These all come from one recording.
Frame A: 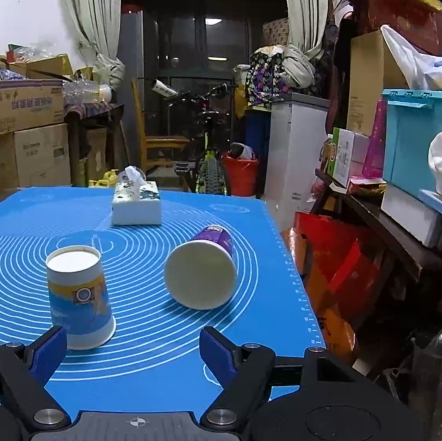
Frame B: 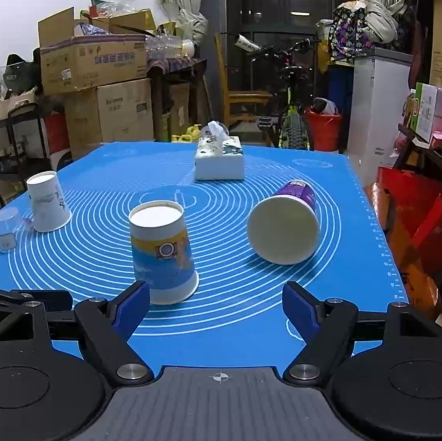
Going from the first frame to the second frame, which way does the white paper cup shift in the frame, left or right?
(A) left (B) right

B

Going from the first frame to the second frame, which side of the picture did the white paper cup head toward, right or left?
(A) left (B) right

B

